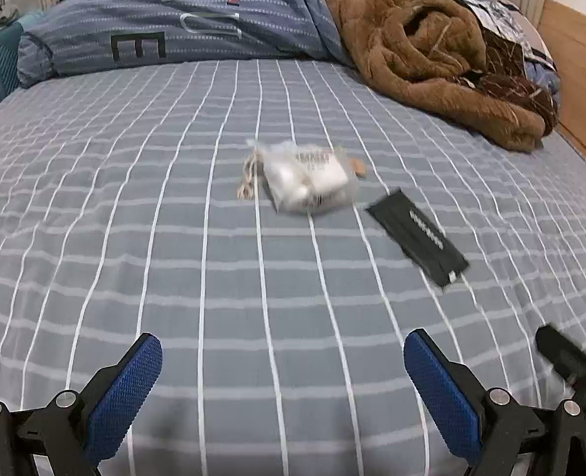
If I'm looking through this camera, how far away is the surface at (531, 183)?

432 millimeters

At which pixel can you see a brown fleece blanket, and how far away, in millimeters? Answer N/A if you can't see it.

(426, 51), 570 millimeters

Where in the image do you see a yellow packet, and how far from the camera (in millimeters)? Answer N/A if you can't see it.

N/A

